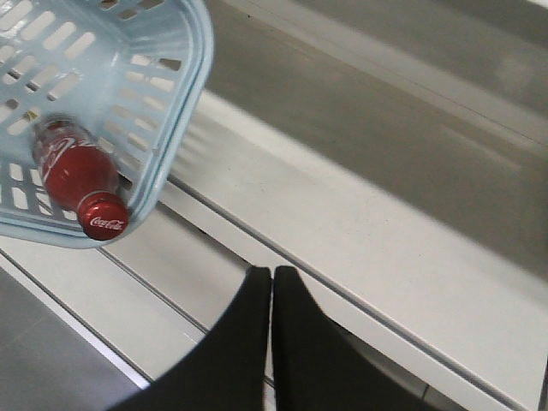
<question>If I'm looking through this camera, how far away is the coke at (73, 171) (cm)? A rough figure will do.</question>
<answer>33</answer>
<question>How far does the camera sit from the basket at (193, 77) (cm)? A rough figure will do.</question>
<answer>33</answer>
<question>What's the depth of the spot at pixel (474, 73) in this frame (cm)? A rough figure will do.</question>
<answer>55</answer>
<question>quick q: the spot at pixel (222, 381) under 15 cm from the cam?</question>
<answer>Yes.</answer>
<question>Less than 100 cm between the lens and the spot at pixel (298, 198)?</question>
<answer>Yes.</answer>
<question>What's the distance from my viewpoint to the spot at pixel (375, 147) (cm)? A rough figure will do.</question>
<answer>53</answer>
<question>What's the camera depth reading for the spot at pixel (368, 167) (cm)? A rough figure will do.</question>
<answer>51</answer>
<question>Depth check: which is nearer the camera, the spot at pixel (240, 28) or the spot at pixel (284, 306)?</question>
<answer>spot at pixel (284, 306)</answer>
